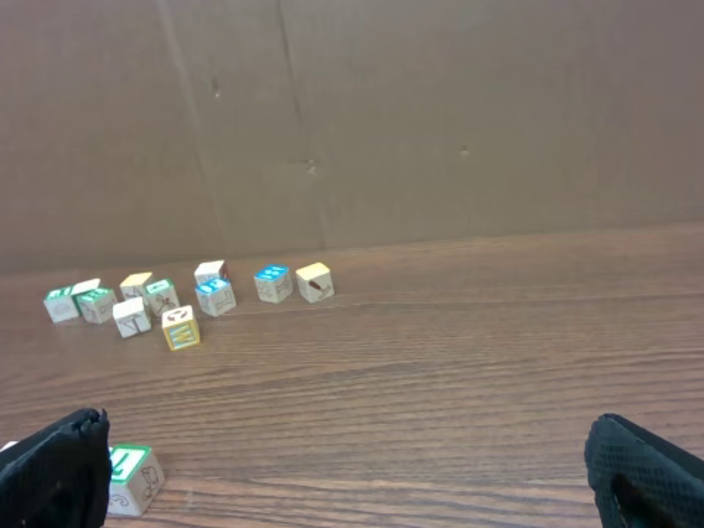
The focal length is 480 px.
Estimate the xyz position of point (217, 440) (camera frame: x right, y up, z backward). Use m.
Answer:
(-0.100, -0.132, -0.357)

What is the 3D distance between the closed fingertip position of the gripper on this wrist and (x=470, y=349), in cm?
33.1

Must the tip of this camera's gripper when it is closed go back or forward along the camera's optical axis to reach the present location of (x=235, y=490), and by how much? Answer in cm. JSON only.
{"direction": "forward", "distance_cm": 21.9}

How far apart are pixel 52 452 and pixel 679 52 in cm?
62.7

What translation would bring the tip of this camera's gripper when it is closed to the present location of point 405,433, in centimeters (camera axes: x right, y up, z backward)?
(3.7, -8.5, -24.0)

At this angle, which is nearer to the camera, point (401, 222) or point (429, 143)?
point (429, 143)

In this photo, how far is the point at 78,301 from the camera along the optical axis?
1.867ft

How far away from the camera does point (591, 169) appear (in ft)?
1.833

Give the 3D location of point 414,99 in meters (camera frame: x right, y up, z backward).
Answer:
(0.074, 0.195, -0.561)

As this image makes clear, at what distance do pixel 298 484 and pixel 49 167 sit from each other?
24.70 inches

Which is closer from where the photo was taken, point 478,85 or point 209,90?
point 478,85

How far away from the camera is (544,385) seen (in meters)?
0.354

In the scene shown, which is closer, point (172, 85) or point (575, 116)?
point (575, 116)

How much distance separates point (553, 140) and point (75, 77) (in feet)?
2.005

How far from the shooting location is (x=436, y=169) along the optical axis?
592 mm

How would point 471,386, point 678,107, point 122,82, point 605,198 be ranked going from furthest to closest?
point 122,82 → point 605,198 → point 678,107 → point 471,386

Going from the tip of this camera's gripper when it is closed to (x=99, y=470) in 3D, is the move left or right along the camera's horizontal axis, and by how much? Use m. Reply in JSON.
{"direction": "left", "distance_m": 0.051}

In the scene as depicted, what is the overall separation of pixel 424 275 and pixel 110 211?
477 millimetres

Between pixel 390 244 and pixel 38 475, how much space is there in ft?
1.900

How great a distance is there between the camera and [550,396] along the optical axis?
0.343 metres

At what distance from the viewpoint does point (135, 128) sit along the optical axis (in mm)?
637

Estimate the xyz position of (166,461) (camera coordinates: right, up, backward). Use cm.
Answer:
(-13.5, -14.4, -34.7)

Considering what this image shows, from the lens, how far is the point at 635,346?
375 mm

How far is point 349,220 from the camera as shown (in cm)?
64.1

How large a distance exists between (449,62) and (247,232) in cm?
34.7

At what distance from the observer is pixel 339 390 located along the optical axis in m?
0.387

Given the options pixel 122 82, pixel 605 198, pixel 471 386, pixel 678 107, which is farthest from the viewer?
pixel 122 82
